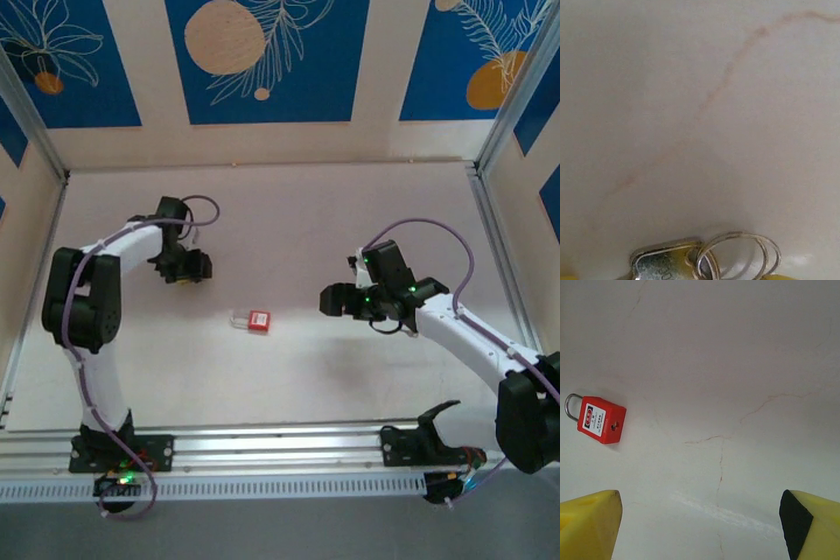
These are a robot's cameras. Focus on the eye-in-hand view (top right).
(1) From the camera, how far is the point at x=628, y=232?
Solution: 0.089 m
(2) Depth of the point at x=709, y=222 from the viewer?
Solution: 0.095 m
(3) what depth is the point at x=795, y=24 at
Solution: 0.090 m
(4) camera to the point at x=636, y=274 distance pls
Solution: 0.091 m
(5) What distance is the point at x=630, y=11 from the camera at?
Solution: 0.078 m
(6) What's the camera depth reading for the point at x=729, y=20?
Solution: 0.085 m
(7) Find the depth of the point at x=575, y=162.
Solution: 0.081 m
